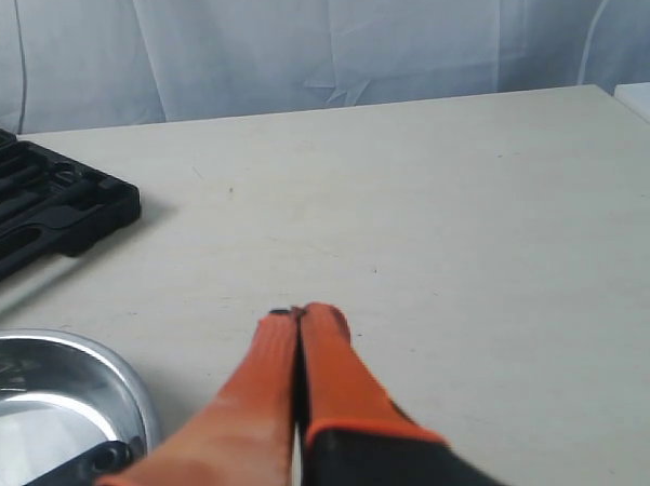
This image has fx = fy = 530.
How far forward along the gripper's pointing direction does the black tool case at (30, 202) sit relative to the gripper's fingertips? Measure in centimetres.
Estimated 35.7 cm.
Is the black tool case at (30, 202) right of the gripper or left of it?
Left for the black tool case at (30, 202).
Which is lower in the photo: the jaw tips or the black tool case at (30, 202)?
The jaw tips are lower in the photo.
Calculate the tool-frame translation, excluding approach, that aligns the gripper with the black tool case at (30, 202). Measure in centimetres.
Shift 24.0 cm to the left and 9.5 cm down.
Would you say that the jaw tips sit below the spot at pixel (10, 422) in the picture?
No.
